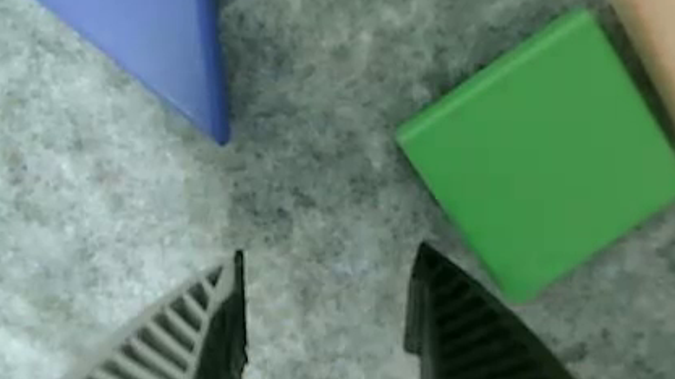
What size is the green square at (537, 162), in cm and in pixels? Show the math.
Actual size: about 3.6 cm
Endpoints: (452, 220), (639, 93)
Size in the image = sqrt((639 - 452)^2 + (220 - 93)^2) = 226 px
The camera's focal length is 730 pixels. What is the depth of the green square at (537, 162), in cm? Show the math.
Distance = focal length * actual size / size in the image = 730 * 3.6 / 226 = 11.6 cm
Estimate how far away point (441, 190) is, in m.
0.120
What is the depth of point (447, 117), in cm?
11.7
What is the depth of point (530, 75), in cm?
11.5
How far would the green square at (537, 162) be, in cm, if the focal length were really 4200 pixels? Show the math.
Distance = focal length * actual size / size in the image = 4200 * 3.6 / 226 = 66.9 cm
